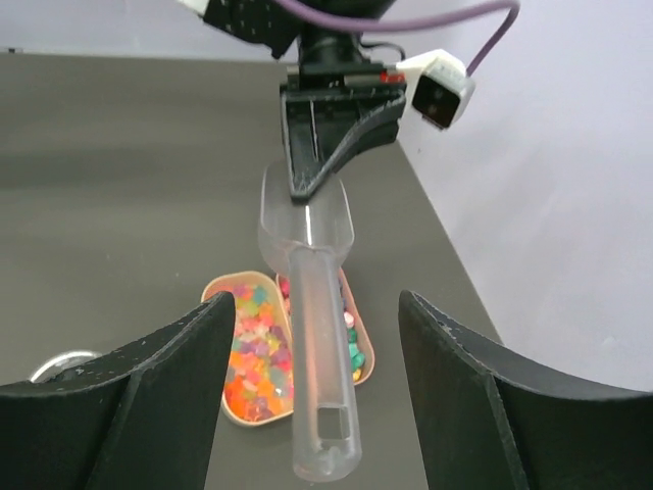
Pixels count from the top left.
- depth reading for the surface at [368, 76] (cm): 31.1
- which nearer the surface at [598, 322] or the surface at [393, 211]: surface at [598, 322]
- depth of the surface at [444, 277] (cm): 69.1
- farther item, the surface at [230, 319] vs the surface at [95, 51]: surface at [95, 51]
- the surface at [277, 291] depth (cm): 54.8
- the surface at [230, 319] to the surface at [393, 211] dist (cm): 61.2
